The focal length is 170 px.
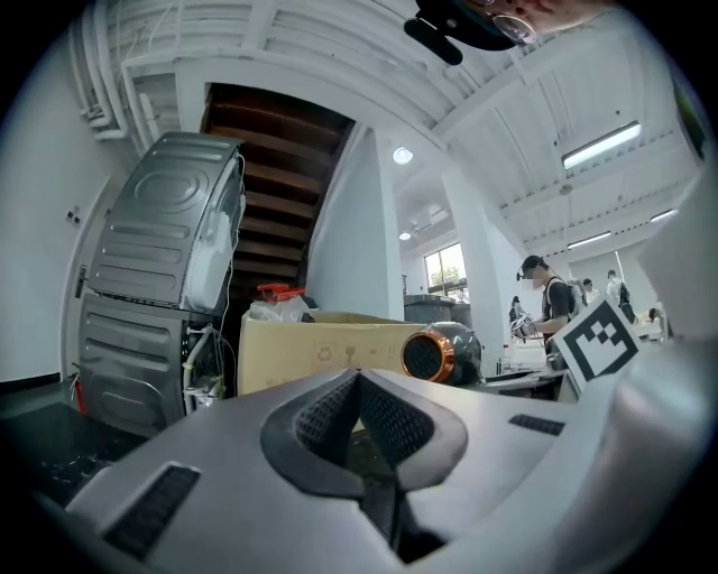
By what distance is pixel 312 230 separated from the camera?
6.058ft

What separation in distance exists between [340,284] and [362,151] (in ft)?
3.931

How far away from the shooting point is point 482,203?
1911mm

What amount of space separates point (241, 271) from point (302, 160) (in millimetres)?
1490

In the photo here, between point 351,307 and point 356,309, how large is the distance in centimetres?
6.2

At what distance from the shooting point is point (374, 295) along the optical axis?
0.885 metres

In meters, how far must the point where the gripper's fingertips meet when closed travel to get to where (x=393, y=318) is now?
0.678

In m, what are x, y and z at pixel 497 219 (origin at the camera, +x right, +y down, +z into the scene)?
(2.230, -1.095, 2.174)

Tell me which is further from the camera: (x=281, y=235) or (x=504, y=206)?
(x=504, y=206)

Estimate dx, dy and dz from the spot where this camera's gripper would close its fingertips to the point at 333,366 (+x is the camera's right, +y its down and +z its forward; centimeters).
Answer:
(-6.3, 12.1, 24.1)

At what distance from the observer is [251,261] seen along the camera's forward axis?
6.255 ft

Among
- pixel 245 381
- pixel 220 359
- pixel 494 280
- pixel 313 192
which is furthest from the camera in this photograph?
pixel 313 192

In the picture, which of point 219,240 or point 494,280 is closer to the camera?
point 219,240

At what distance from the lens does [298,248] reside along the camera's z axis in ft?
6.686

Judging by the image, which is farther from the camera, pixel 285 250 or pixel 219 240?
pixel 285 250

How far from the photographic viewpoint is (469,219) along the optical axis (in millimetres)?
1268

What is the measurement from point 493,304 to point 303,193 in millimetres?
1963

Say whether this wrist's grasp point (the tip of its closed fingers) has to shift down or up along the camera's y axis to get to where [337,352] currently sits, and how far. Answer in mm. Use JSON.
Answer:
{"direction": "down", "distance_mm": 91}

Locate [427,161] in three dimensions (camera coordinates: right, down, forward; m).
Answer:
(0.696, -1.262, 1.411)

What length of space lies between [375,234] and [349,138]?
1156 mm

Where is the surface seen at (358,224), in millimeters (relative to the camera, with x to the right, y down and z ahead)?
(-3, -441, 1156)

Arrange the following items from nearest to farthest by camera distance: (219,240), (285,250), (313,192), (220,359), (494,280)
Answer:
1. (219,240)
2. (220,359)
3. (494,280)
4. (313,192)
5. (285,250)

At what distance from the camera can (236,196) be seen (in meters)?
0.777

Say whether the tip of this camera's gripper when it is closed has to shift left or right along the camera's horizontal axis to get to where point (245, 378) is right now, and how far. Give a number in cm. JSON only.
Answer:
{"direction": "left", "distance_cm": 23.3}

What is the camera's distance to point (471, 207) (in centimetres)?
124.7

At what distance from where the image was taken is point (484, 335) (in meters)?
1.082

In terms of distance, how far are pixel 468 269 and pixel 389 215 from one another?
84.7 cm
